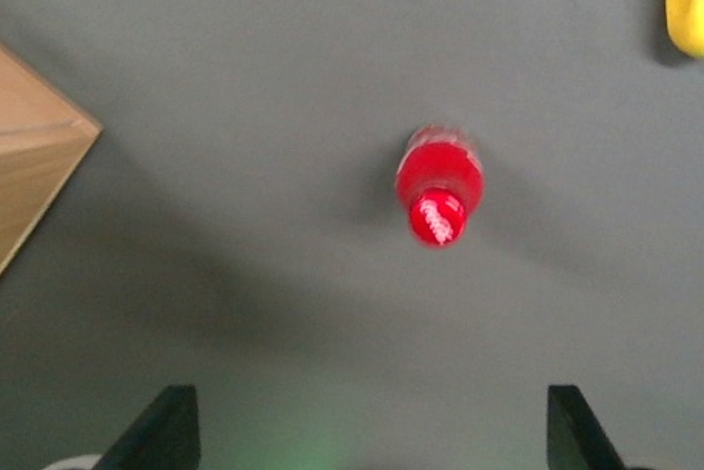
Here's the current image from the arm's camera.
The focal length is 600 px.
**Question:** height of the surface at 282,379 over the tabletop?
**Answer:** It's 0.000 metres up.

